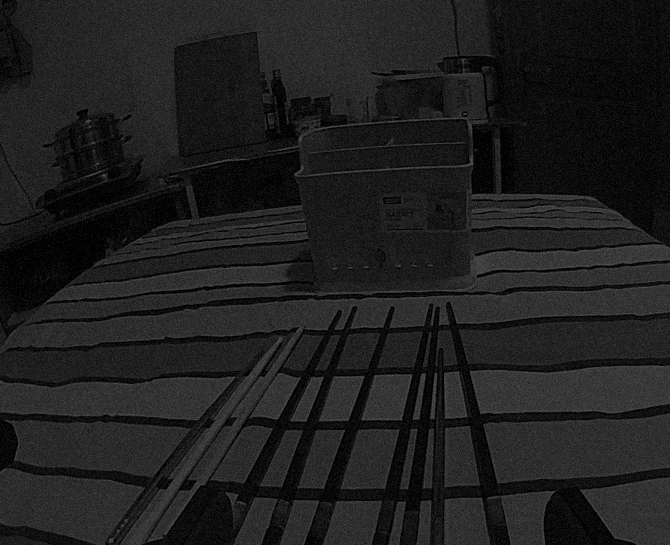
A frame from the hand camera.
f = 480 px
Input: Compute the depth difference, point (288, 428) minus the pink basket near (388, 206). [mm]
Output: -124
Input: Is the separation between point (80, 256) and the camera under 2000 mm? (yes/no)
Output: Yes
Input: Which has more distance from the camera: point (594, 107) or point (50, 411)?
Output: point (594, 107)
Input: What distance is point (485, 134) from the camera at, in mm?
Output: 1644
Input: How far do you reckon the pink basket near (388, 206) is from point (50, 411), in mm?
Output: 320
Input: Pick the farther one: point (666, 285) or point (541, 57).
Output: point (541, 57)
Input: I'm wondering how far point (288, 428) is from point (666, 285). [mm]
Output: 332
